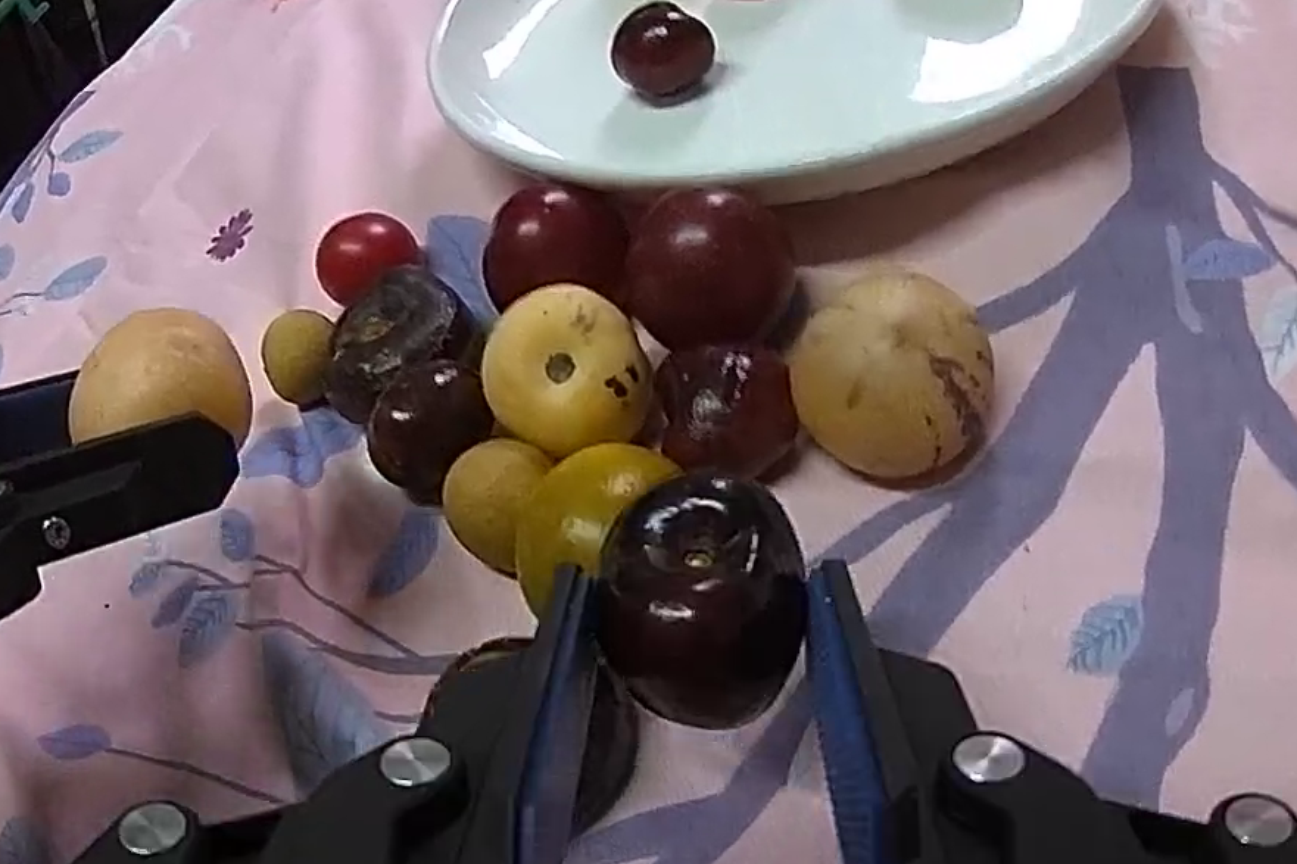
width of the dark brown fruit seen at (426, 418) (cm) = 3
